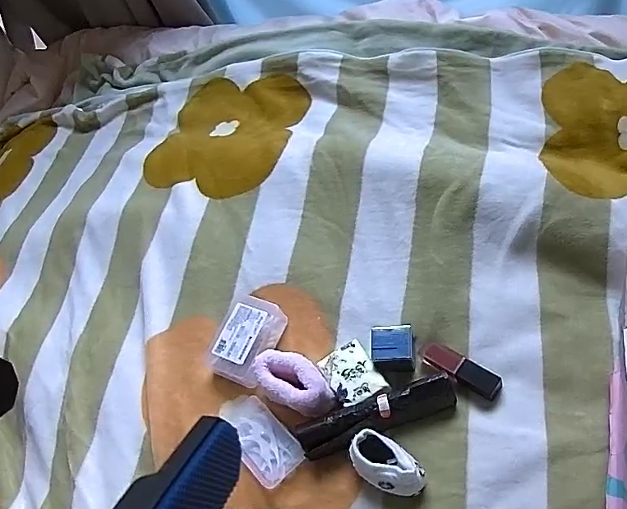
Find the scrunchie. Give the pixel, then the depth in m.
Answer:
(290, 380), 0.434 m

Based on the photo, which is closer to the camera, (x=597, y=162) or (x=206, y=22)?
(x=597, y=162)

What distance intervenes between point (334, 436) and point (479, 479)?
12.5cm

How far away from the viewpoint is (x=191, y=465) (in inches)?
3.86

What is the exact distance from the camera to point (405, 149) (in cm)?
55.4

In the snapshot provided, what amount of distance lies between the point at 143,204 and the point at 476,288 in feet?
1.414

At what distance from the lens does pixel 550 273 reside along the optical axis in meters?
0.440

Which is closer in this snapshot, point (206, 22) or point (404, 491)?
point (404, 491)

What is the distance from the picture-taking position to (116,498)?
0.427 metres

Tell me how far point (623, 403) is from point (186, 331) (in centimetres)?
42.6

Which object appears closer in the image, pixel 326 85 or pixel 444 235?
pixel 444 235

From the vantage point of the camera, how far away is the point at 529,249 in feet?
1.487

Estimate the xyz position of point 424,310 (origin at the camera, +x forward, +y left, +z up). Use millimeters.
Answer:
(465, -104, -53)

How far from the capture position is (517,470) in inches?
13.98

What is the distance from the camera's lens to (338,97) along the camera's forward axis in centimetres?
65.9

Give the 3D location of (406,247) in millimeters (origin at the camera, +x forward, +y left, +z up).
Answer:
(500, -93, 7)

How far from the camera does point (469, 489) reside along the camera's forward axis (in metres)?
0.359

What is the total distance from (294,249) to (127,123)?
46.3 cm
